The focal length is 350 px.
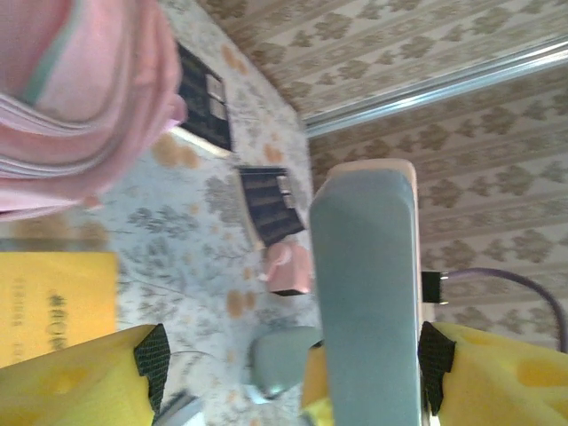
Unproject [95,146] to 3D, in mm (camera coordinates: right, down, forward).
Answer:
(-133, -46, 238)

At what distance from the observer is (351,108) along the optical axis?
2.927 feet

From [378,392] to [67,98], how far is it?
22.1 cm

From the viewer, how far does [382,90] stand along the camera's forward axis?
845 mm

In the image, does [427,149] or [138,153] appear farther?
[427,149]

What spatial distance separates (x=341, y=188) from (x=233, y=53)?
57.6cm

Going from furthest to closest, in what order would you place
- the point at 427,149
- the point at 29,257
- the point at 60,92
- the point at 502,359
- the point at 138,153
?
the point at 427,149
the point at 138,153
the point at 29,257
the point at 60,92
the point at 502,359

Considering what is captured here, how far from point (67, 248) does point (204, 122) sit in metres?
0.246

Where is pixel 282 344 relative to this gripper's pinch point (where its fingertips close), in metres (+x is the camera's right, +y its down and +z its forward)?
(-0.009, 0.167, 0.436)

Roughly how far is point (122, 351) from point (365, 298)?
7.7 cm

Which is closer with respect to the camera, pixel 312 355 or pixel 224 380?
pixel 312 355

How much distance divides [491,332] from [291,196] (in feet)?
1.585

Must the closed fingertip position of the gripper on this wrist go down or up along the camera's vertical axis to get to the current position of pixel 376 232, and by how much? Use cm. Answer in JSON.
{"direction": "up", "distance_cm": 2.9}

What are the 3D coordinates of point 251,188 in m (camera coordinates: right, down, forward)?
(-0.057, -0.040, 0.553)

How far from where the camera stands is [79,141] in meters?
0.224

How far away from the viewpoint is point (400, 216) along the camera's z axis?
10.5 cm

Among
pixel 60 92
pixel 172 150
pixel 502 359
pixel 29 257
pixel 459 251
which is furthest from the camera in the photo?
pixel 459 251

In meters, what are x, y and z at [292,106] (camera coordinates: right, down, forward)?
(0.014, -0.275, 0.883)

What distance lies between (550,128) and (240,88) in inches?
25.25

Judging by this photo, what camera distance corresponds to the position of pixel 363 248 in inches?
4.40

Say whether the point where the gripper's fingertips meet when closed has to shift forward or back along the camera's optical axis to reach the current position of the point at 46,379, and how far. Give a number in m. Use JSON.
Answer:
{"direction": "back", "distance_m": 0.024}

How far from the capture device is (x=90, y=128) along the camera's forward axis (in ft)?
0.716

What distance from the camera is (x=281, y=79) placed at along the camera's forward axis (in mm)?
776

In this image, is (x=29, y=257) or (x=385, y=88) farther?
(x=385, y=88)

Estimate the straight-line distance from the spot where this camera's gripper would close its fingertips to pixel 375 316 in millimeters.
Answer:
40

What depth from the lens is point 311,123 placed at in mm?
939

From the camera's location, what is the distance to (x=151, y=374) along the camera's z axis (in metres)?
0.084
